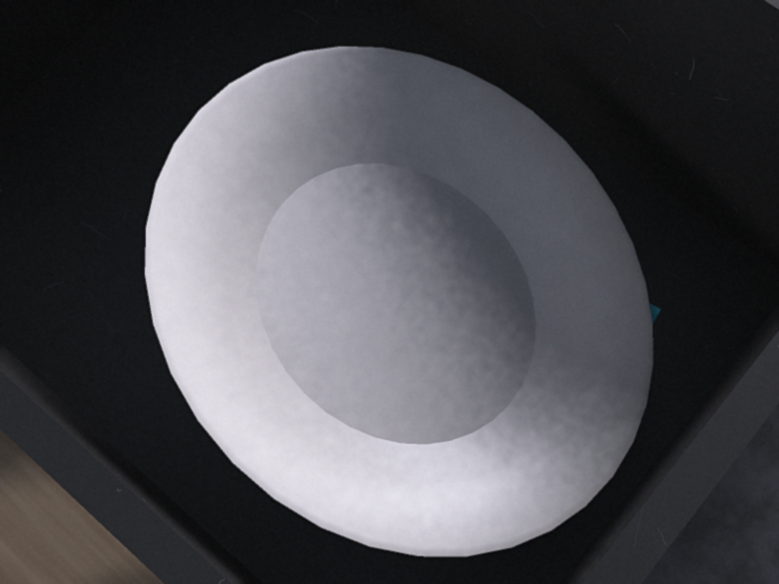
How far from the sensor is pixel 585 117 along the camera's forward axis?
553 millimetres

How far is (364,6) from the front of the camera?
1.958 ft

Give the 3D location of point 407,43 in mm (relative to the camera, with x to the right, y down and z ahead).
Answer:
(10, -133, 588)

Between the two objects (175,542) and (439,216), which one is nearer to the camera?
(175,542)

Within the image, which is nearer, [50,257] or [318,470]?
[318,470]

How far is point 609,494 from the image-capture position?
1.655 feet

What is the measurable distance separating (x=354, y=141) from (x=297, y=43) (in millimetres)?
151

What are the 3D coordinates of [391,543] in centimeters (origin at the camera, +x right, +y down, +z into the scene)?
(0.1, 8.7, 38.2)

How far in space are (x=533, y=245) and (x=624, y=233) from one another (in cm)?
4.1

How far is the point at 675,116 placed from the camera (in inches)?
19.50

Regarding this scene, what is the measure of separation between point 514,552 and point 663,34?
23.5cm

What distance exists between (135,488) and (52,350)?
183mm

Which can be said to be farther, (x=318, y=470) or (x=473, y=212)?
(x=473, y=212)

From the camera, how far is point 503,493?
0.415m

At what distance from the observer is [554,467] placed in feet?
1.402

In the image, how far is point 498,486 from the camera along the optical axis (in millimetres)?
417

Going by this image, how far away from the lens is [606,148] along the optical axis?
1.846ft

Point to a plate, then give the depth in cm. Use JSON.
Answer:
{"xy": [398, 301], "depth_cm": 44.3}
